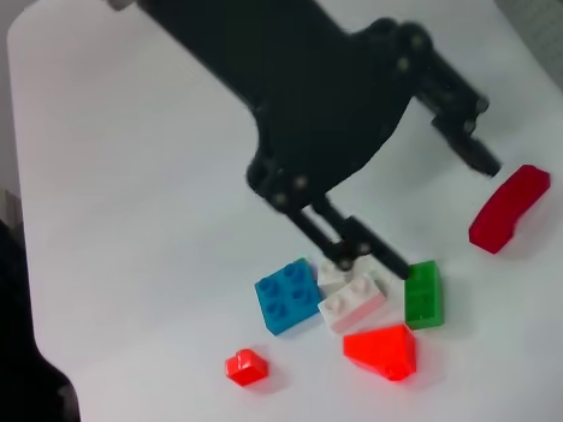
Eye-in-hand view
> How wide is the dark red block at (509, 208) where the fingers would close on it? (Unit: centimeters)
2
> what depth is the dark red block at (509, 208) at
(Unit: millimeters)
354
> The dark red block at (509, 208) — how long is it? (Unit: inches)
2
